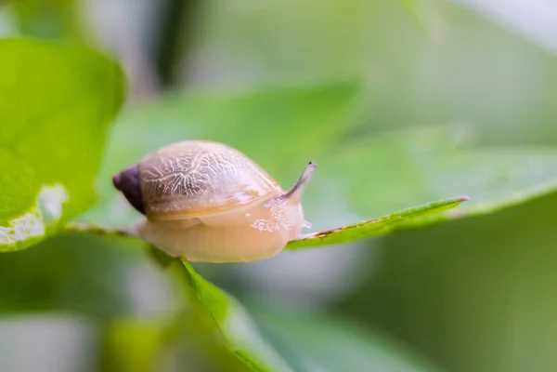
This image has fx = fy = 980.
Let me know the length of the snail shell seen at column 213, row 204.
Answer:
0.012 metres
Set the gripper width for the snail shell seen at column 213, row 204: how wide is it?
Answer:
0.007 metres
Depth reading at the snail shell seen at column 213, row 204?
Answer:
0.059 metres
